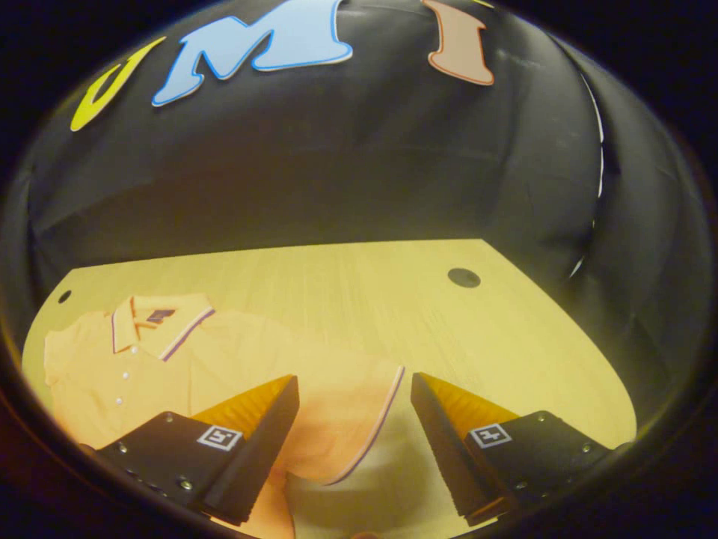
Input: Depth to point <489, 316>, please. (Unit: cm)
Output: 27.1 centimeters.
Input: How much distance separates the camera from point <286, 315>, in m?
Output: 0.267 meters.
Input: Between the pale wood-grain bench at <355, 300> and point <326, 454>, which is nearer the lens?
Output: Point <326, 454>.
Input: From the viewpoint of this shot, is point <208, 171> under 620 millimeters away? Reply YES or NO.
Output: YES.
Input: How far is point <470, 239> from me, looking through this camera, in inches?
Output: 18.9 inches.
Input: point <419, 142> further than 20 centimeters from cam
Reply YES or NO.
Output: YES.
